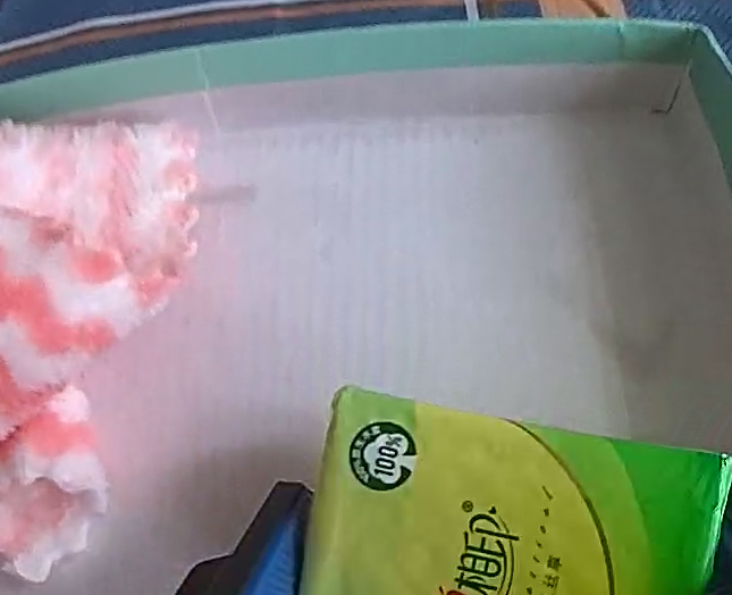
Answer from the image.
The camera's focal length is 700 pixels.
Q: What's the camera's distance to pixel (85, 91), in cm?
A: 16.6 cm
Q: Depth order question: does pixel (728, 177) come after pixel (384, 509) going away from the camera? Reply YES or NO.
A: YES
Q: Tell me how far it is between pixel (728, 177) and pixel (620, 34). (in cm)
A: 4.1 cm
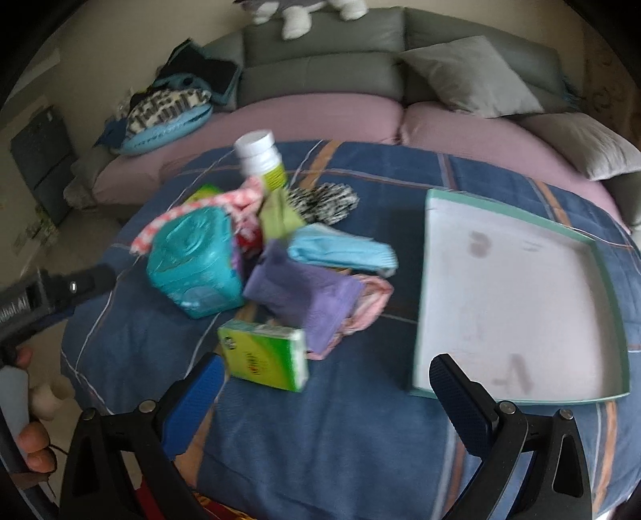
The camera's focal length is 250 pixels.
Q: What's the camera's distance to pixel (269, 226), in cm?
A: 22.9 cm
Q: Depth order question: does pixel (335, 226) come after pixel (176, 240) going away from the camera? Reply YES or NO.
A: YES
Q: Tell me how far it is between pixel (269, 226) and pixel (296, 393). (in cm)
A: 15.2 cm
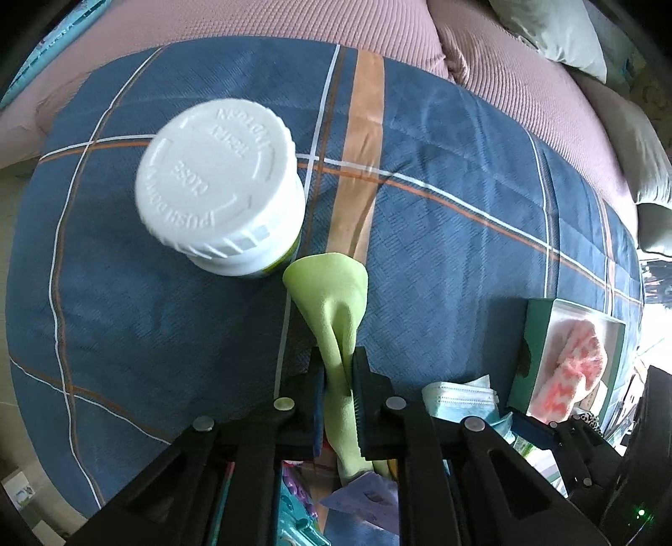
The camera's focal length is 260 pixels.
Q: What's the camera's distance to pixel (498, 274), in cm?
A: 17.3 cm
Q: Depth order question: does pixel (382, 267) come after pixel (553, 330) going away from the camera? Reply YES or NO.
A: NO
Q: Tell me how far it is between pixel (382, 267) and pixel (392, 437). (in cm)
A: 10.9 cm
